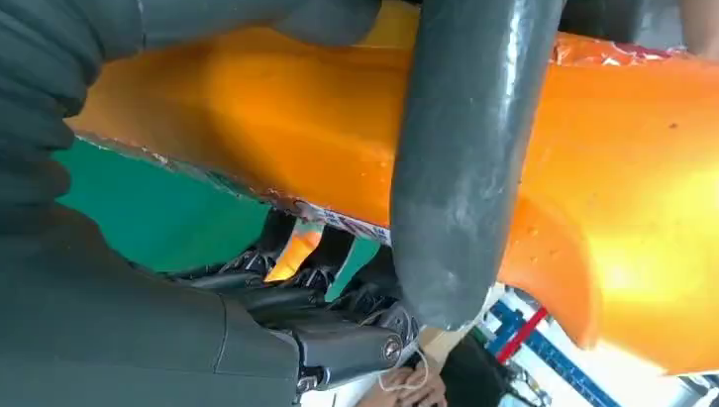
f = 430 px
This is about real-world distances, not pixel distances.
1. How far is the spot at pixel (223, 210) located from the spot at pixel (188, 200)? Round it. Tell me briefly.
About 4 centimetres apart.
2. what is distance of the spot at pixel (174, 185) to the camera
Round it. Tell me briefly.
Roughly 34 centimetres from the viewpoint.
3. Is it the spot at pixel (223, 210) or the spot at pixel (140, 177) that's closer to the camera? Answer in a sentence.
The spot at pixel (140, 177) is the nearer one.
4. how far is the spot at pixel (235, 206) from the spot at pixel (140, 177) in real life
Round it. Answer in a sentence.
It comes to 9 centimetres.
5. what is distance of the spot at pixel (188, 200) to the camera
Round it. Answer in a sentence.
Its depth is about 36 centimetres.
6. Tell me the distance between the camera and the spot at pixel (235, 206). Round it. Tell me briefly.
40 centimetres from the camera.
